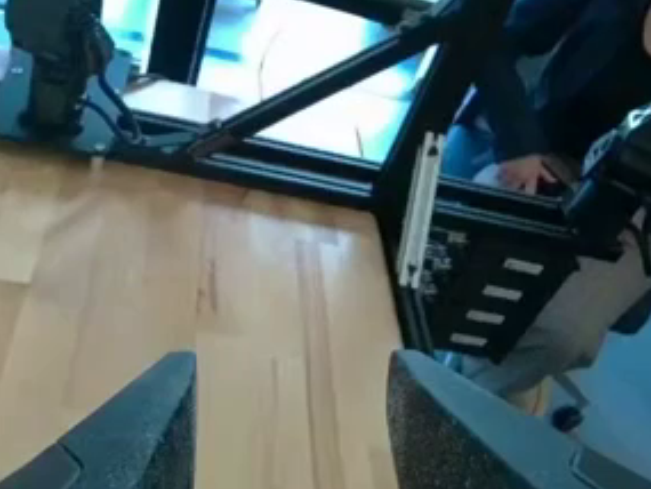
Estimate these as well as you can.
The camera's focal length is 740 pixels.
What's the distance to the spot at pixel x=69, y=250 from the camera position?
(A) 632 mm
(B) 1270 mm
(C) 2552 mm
A
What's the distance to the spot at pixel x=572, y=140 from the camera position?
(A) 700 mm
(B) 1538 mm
B
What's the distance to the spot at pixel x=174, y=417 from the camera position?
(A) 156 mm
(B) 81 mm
B
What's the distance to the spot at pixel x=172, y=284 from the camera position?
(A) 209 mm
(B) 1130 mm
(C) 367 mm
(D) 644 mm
D
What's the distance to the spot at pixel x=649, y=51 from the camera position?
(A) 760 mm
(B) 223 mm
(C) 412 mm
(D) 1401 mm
D
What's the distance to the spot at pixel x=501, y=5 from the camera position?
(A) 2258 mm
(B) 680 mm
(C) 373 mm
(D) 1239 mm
B
